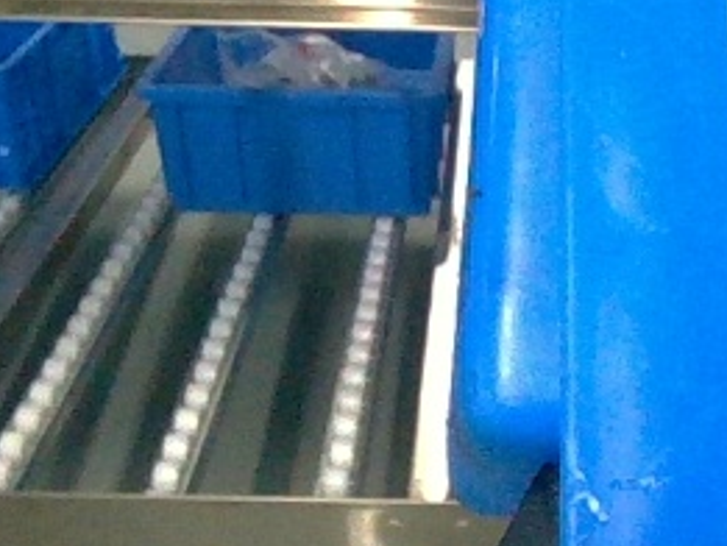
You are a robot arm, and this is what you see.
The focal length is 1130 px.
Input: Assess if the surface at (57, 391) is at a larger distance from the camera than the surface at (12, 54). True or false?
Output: false
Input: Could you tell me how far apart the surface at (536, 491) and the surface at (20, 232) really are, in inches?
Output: about 57.5 inches
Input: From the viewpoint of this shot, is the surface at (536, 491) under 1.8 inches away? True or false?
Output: false
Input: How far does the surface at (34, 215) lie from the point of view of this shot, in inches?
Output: about 59.1 inches
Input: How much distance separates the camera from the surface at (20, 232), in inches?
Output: about 58.1 inches
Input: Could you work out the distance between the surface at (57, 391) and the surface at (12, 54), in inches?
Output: about 20.9 inches
